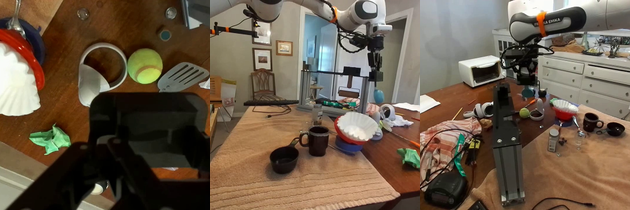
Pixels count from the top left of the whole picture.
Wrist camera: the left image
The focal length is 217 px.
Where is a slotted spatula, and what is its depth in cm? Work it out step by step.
Pixel: (183, 77)
Edge pixels: (158, 88), (200, 67)
Apparent size = √((200 - 158)² + (88 - 67)²) = 47 px
Actual size ≈ 9.0 cm
Depth = focal length · actual size / apparent size = 217 · 9.0 / 47 = 41.6 cm
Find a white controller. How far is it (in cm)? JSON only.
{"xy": [89, 84], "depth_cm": 36.0}
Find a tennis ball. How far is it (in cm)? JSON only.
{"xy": [145, 65], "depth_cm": 36.2}
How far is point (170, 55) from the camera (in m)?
0.42
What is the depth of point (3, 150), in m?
1.61
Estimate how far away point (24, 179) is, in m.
1.72
